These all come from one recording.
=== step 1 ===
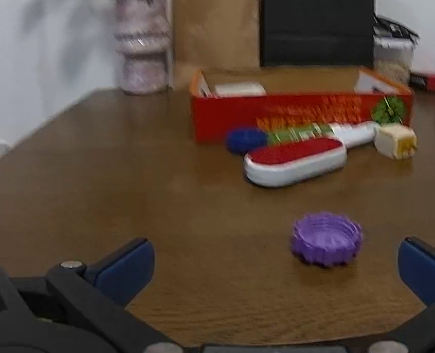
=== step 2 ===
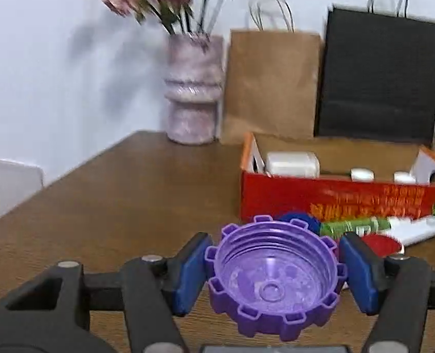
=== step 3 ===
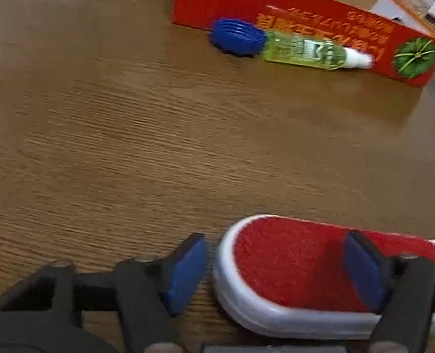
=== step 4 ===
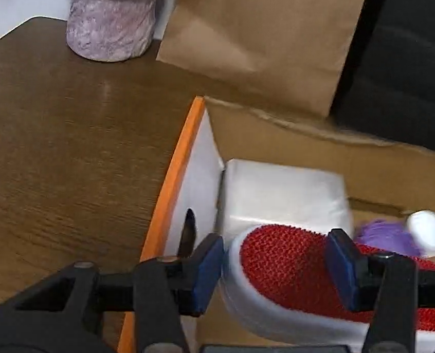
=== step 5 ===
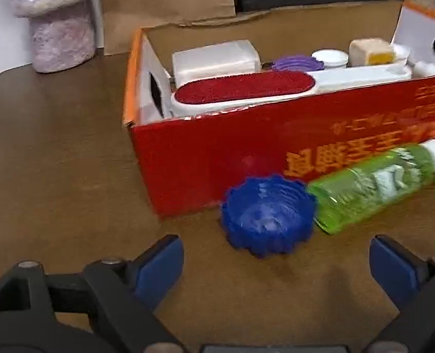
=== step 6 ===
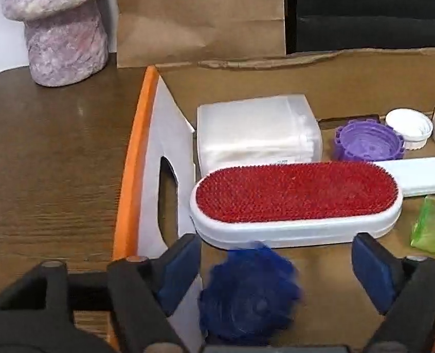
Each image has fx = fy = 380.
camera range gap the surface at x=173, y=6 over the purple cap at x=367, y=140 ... 0.14 meters
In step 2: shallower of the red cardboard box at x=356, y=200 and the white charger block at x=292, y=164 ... the red cardboard box
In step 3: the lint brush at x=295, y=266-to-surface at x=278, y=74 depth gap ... 0.20 meters
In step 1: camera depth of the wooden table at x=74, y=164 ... 0.50 meters
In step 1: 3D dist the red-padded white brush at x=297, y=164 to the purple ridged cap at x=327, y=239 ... 0.14 meters
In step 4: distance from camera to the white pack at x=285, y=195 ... 0.26 meters
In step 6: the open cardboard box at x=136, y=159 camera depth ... 0.20 meters
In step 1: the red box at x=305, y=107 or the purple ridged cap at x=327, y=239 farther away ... the red box
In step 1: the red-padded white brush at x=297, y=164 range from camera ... 0.41 meters
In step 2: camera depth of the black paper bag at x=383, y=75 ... 0.73 meters
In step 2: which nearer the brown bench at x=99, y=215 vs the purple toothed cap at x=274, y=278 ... the purple toothed cap
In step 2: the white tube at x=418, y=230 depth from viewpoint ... 0.43 meters
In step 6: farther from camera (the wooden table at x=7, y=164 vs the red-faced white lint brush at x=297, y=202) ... the wooden table
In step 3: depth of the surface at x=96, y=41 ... 0.32 meters
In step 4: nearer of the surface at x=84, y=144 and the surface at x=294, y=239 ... the surface at x=294, y=239
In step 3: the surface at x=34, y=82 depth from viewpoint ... 0.26 meters
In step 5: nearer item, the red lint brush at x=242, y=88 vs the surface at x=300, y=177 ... the surface at x=300, y=177
